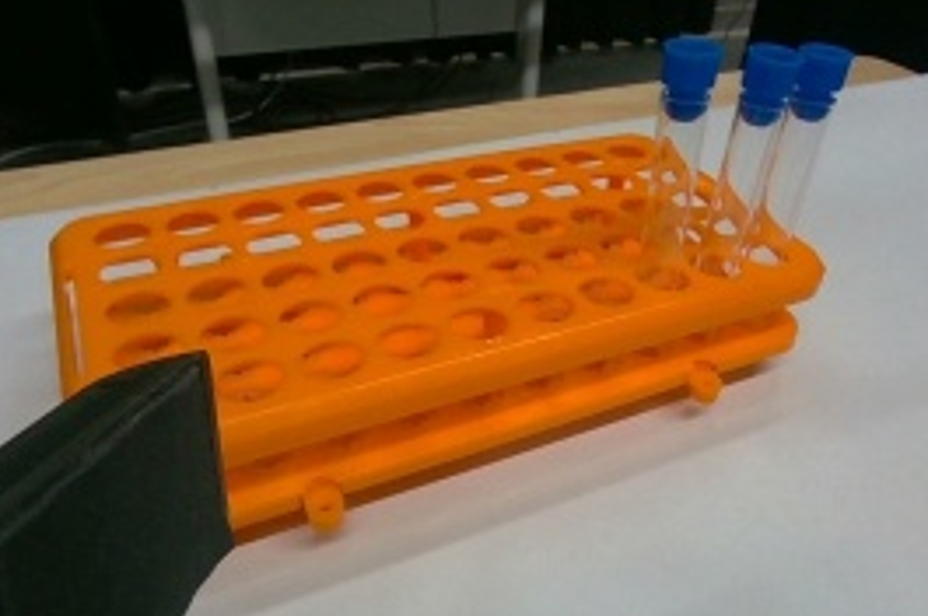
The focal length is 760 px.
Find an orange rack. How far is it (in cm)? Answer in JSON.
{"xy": [421, 309], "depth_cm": 23.2}
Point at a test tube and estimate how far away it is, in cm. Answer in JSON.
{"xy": [824, 57], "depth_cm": 22.8}
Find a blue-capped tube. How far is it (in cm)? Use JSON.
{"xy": [688, 50], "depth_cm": 21.1}
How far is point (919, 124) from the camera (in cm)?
51.6
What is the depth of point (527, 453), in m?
0.26
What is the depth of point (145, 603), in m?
0.07
